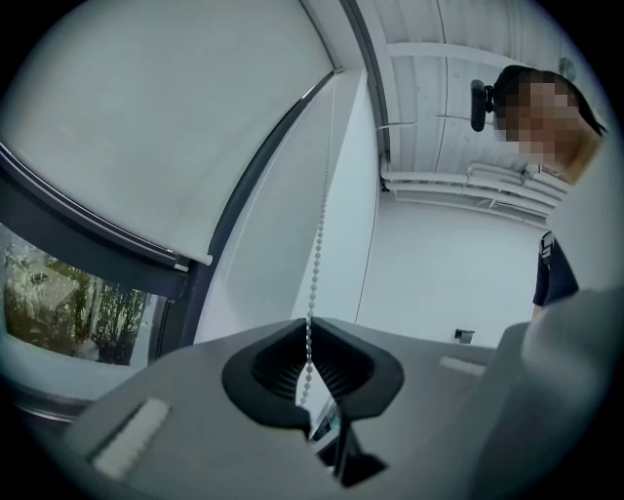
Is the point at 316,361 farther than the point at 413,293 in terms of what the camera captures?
No

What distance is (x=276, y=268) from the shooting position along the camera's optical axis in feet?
0.76

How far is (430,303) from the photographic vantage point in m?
1.25

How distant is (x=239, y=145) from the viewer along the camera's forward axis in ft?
1.09

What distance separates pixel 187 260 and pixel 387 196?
2271mm

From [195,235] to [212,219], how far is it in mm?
56

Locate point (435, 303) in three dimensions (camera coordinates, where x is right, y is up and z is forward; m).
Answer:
(1.346, -0.592, 1.234)

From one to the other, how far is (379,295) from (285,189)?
5.213ft

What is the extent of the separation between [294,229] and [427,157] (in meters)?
2.15

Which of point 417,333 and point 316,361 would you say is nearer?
point 316,361

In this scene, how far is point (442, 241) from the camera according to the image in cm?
141.7

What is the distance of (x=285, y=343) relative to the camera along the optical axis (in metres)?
0.08

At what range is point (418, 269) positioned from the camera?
143.0 cm

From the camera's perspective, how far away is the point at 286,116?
0.44 meters

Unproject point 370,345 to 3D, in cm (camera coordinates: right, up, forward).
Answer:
(3.1, -4.9, 6.3)

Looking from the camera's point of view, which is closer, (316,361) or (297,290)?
(316,361)

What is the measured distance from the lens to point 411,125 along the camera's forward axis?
3.430 ft
